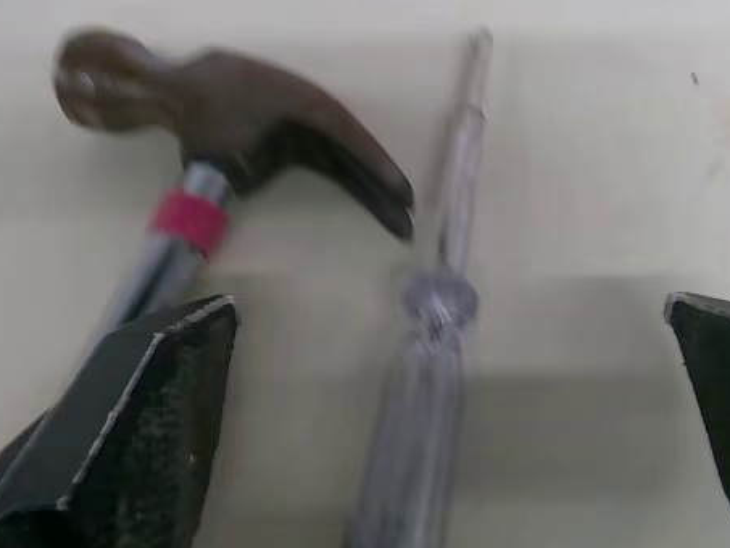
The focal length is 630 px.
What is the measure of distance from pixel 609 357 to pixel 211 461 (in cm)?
6.4

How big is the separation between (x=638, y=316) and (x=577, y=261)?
0.014 metres

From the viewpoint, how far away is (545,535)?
3.52 inches

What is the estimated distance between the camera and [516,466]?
0.094 metres

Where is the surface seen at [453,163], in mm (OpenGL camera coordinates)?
(16, 21, -117)

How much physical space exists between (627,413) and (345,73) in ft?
0.271

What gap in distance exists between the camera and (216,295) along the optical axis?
0.105 meters

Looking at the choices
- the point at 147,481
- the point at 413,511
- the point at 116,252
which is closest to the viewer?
the point at 147,481

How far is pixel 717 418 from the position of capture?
0.084 m

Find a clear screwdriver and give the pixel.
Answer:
(406, 474)

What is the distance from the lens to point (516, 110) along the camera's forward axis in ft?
0.402

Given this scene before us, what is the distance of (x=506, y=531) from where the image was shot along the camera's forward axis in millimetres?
90

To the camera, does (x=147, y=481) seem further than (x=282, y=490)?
No

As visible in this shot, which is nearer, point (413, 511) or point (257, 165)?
point (413, 511)

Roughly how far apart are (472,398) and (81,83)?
0.089m

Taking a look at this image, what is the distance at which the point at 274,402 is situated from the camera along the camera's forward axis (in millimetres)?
99

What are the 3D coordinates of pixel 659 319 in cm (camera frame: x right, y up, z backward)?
(5.0, -0.8, -10.5)

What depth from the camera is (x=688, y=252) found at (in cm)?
11.0
